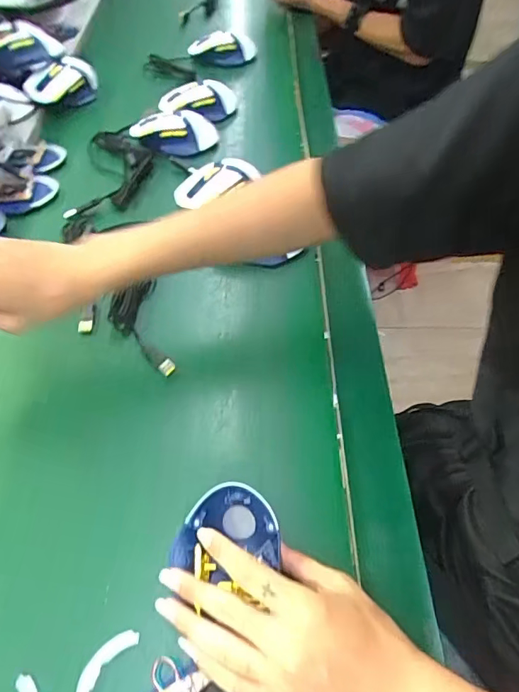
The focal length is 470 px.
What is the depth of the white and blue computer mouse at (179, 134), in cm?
66.5
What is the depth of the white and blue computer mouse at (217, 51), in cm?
83.5
